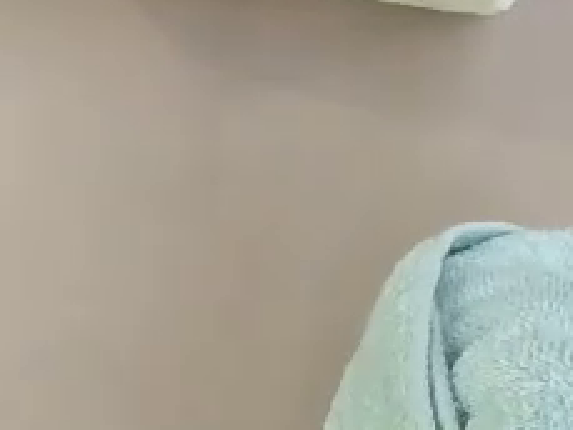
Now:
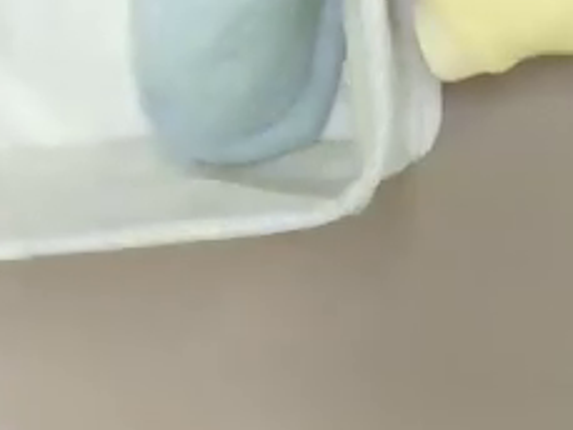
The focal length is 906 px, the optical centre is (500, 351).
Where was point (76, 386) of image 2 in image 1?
[104, 147]
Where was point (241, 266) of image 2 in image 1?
[307, 67]
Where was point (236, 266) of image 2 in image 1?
[303, 66]
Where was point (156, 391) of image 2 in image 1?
[185, 169]
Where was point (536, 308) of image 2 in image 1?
[560, 172]
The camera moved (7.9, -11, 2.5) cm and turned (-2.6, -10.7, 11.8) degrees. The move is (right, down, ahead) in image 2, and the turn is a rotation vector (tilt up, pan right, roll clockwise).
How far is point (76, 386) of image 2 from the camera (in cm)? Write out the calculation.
Same point in image 1: (104, 147)
Lens distortion: too large to triangulate
Depth ≈ 44.1 cm
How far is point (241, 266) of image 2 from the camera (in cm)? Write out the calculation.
Same point in image 1: (307, 67)
Lens distortion: too large to triangulate
Depth ≈ 42.4 cm
